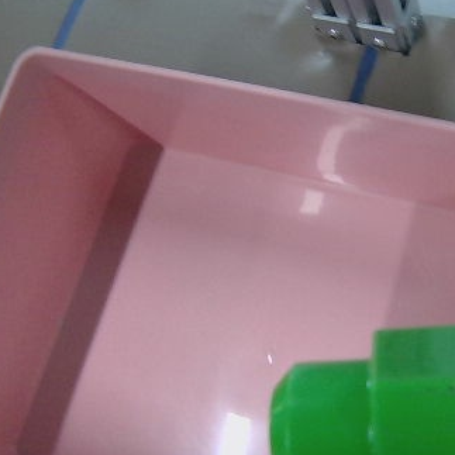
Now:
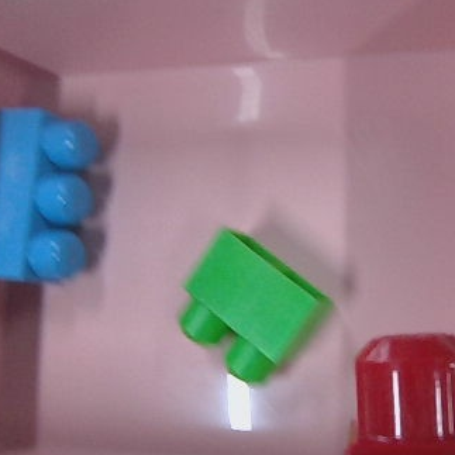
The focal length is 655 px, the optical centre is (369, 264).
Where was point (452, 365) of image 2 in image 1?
moved
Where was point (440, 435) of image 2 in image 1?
moved
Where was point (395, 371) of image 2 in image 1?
moved
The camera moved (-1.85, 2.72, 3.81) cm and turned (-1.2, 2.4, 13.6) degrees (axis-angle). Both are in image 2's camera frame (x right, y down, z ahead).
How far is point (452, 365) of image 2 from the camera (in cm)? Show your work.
Same point in image 1: it moved, so can't triangulate
Estimated depth ≈ 13.8 cm
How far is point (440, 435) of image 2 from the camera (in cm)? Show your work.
Same point in image 1: it moved, so can't triangulate
Estimated depth ≈ 13.4 cm
